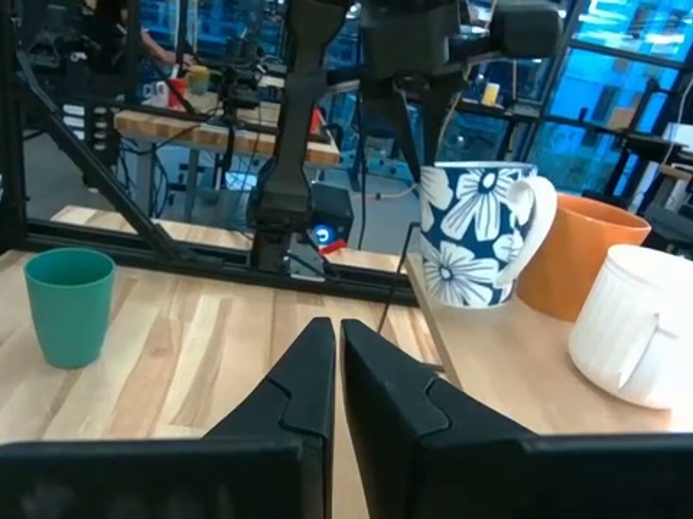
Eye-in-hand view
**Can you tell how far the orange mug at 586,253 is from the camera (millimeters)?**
407 mm

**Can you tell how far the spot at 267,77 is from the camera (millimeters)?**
1763 mm

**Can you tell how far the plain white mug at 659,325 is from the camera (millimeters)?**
292 mm

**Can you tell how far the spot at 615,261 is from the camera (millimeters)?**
324 mm

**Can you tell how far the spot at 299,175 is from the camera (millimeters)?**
615 mm

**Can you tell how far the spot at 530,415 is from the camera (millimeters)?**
304 mm

